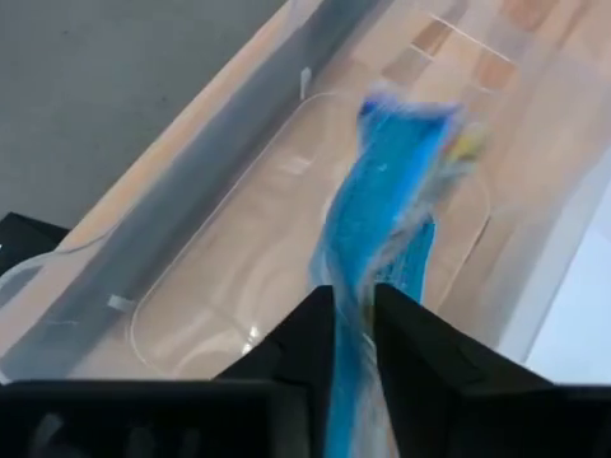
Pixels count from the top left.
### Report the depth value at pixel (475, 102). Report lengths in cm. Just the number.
23

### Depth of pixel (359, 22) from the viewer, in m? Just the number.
0.24

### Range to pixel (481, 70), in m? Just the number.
0.24

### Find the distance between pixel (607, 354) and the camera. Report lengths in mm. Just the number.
192

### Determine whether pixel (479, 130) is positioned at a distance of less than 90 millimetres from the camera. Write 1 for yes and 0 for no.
0

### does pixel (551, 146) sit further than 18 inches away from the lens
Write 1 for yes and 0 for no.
0

